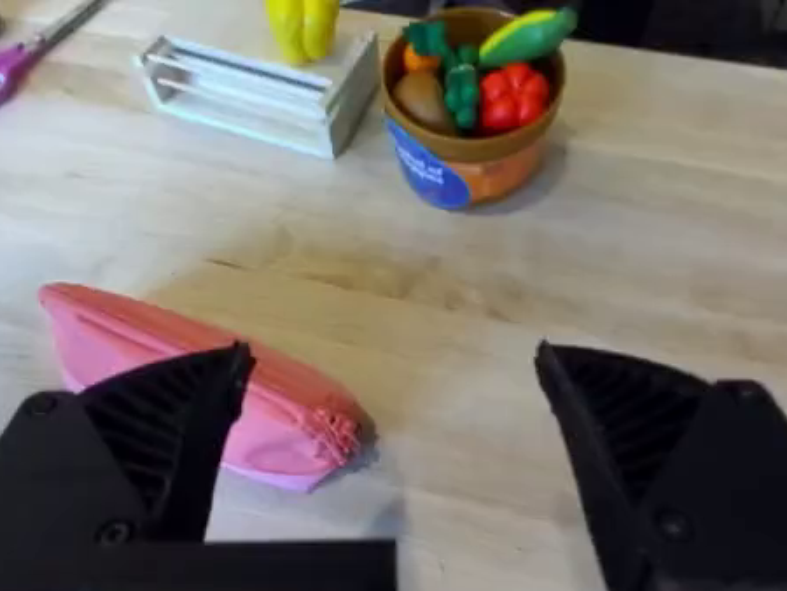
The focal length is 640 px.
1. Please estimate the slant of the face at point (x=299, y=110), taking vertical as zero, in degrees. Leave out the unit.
15
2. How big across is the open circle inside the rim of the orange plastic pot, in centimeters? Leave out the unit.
12.5
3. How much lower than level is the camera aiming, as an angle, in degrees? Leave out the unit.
62
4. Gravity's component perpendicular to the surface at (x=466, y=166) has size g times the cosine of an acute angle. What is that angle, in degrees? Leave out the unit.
84
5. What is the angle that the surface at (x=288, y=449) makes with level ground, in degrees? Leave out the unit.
72
